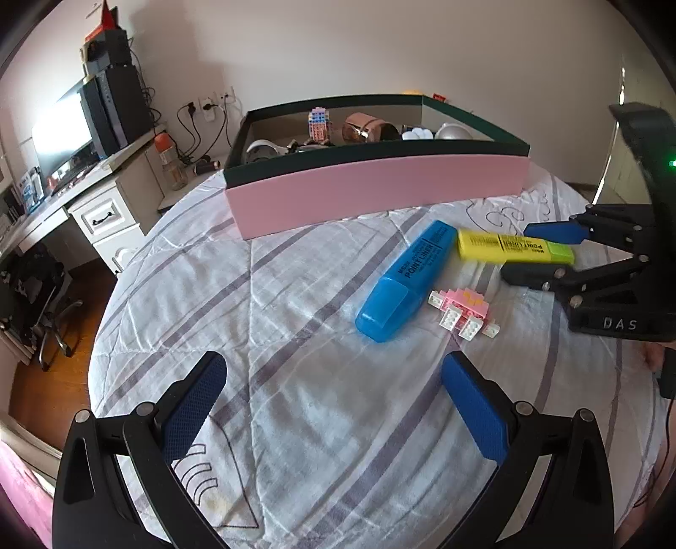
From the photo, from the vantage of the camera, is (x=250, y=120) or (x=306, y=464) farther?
(x=250, y=120)

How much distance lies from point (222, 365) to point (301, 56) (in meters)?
1.258

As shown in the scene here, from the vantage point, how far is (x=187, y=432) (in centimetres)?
6.9

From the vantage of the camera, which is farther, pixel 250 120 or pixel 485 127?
pixel 250 120

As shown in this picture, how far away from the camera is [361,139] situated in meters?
0.243

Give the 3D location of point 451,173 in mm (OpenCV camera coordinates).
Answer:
(98, -85, 184)

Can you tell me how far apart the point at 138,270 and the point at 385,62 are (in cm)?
131.6

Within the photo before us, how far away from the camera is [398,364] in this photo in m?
0.114

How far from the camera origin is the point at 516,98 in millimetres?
1020

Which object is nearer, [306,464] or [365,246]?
[306,464]

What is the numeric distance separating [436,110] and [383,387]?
38.2cm

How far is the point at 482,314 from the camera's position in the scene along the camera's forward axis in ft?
0.361

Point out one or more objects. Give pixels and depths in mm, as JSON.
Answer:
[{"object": "pink box", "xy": [372, 190], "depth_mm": 185}, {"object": "small pink brick toy", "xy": [461, 311], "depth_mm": 113}, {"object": "bed", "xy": [296, 338], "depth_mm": 129}, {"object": "blue highlighter", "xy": [406, 275], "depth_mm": 135}]

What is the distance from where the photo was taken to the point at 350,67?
90.8 cm

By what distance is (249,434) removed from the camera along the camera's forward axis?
9.6cm

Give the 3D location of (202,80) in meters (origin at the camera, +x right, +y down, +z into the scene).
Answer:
(-0.582, -0.893, 0.808)

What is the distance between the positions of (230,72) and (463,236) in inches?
48.43

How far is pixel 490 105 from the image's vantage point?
1077 millimetres
